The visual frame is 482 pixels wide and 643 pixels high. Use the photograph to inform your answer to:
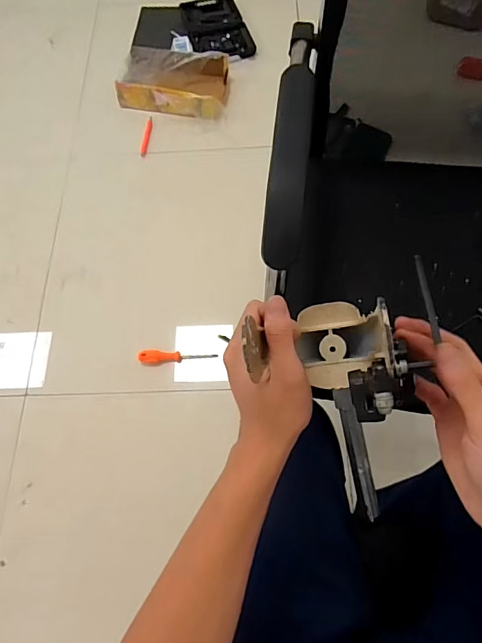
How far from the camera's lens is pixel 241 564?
32.0 centimetres

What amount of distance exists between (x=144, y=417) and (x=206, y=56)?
3.915 feet

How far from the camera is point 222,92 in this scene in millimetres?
1449

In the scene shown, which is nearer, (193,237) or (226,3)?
(193,237)

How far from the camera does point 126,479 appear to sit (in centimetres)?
103.9

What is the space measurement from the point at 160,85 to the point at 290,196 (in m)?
1.154

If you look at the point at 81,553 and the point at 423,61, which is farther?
the point at 423,61

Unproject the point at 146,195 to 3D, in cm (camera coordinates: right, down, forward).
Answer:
(-29.2, -38.8, 130.9)

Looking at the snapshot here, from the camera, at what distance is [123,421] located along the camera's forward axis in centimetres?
104.8

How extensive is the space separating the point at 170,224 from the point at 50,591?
0.974 m

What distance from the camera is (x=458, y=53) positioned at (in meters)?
1.597

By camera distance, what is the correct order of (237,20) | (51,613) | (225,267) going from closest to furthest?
(51,613) → (225,267) → (237,20)

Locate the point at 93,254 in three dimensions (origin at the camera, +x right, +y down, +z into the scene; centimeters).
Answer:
(-43.1, -19.7, 124.3)

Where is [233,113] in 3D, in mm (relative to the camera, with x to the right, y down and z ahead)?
(-27, -698, 1426)

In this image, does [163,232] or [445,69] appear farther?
[445,69]

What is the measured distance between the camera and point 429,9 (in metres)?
1.558

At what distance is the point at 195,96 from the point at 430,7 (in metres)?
0.948

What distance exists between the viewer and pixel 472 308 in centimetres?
62.9

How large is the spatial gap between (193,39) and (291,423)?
1.681m

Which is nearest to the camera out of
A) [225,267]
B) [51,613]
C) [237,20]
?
[51,613]

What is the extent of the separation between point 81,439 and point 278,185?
2.702 ft

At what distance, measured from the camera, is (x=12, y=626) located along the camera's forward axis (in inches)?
36.51

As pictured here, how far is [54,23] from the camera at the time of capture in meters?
1.691
